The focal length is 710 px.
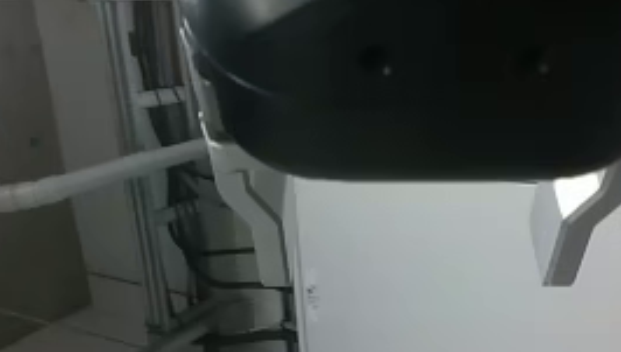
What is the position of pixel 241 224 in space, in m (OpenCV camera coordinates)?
(-0.189, 0.136, 1.970)

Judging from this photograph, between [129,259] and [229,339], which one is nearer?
[229,339]

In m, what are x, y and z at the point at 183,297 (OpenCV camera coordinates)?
(-0.366, 0.351, 2.057)

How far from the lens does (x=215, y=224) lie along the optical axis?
6.614 feet

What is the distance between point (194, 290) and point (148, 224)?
10.88 inches

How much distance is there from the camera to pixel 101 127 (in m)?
2.398

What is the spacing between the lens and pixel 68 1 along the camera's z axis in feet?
7.619

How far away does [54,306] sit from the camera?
100.91 inches

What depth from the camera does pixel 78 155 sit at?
2500 mm

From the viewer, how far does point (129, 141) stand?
1881mm

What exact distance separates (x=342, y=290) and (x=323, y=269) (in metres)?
0.065

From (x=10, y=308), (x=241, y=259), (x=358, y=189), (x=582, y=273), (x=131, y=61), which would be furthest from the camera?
(x=10, y=308)

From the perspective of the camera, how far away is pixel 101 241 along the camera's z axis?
2.546 metres

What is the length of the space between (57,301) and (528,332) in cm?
179.4

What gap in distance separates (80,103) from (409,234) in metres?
1.398

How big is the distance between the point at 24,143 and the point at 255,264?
3.156 ft

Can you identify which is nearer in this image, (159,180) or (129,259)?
(159,180)

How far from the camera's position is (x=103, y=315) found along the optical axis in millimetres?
2549

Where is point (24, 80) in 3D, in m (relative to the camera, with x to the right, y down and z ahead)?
(-0.918, -0.304, 2.411)

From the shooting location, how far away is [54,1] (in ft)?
7.735

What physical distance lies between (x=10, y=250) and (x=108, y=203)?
1.122 feet

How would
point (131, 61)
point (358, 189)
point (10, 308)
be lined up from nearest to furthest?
point (358, 189) → point (131, 61) → point (10, 308)

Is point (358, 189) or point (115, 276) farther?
point (115, 276)
